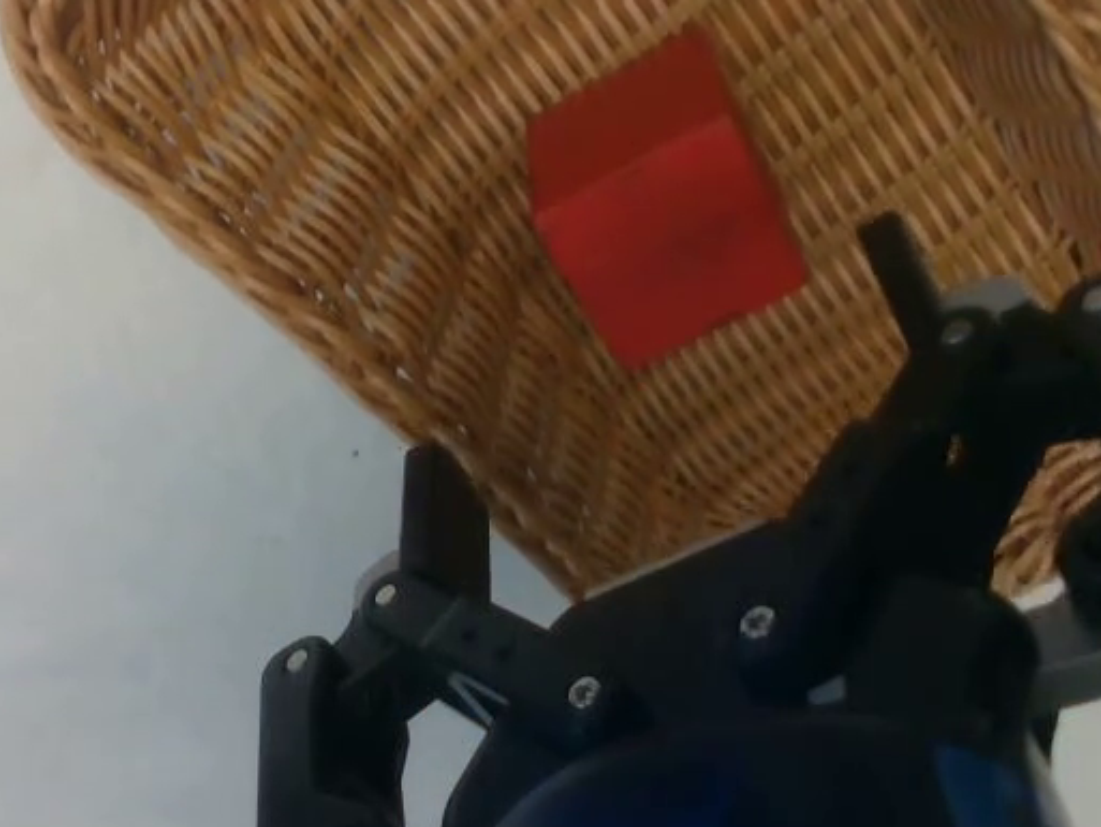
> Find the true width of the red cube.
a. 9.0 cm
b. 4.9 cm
b.
